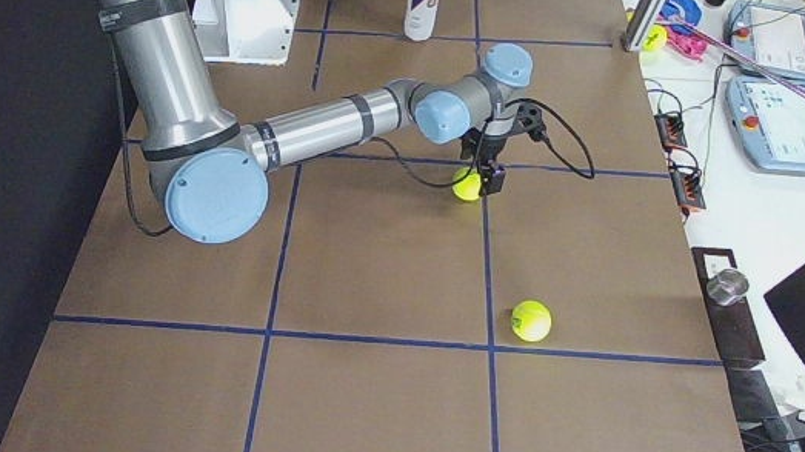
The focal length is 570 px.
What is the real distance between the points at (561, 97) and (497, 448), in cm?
80.1
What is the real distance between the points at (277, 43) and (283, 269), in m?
0.623
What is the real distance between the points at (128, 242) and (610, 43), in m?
1.232
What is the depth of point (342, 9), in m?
1.535
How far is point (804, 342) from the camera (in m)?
0.941
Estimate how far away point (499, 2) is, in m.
1.558
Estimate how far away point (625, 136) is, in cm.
128.3
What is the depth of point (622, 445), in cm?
91.7
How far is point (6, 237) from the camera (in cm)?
103.0
